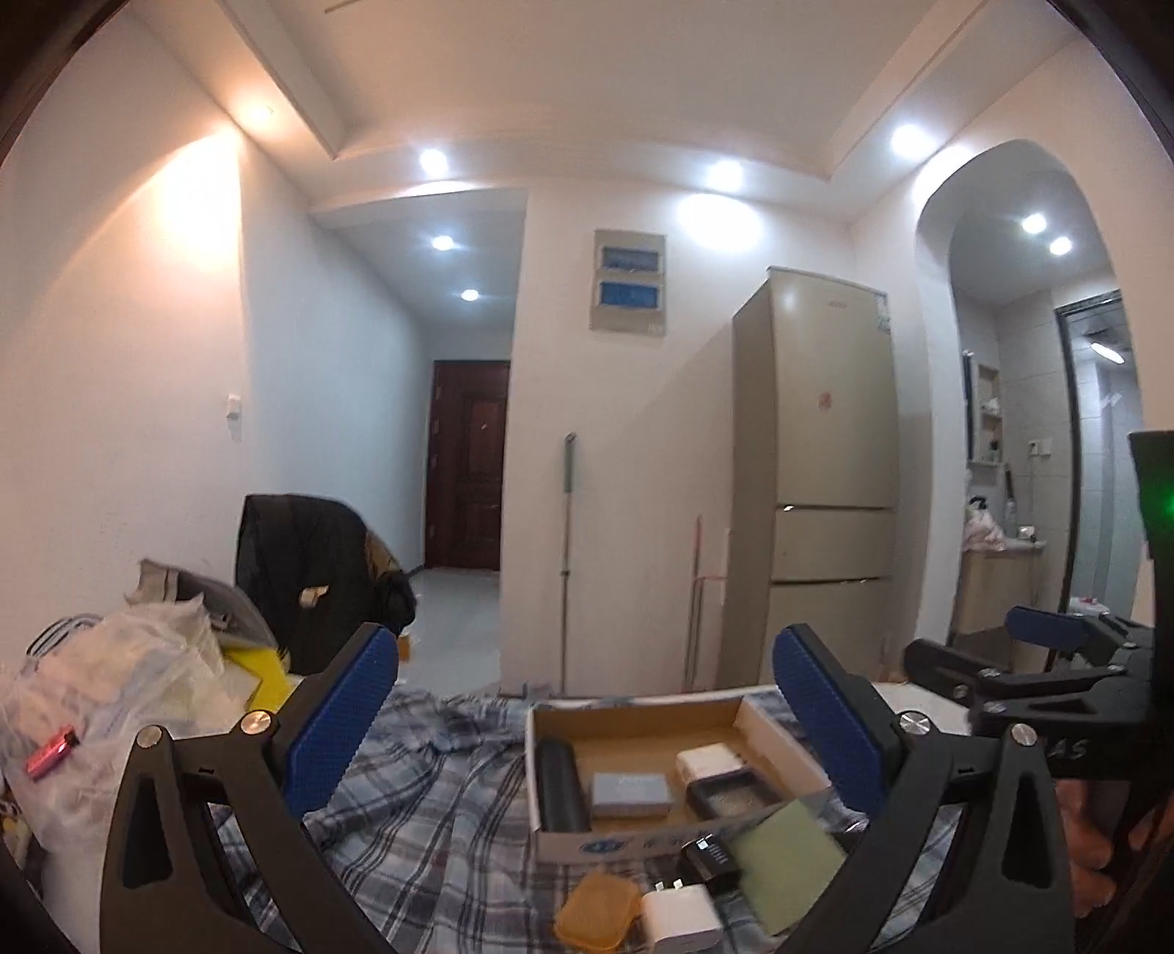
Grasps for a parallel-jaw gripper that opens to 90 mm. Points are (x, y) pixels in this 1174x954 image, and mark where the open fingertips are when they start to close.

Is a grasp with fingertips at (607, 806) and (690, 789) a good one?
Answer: No

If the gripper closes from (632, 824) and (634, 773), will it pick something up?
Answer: Yes

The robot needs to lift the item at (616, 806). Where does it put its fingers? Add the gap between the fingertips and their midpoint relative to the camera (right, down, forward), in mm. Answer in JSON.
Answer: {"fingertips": [[627, 829], [631, 770]], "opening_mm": 90, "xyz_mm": [37, 255, 320]}

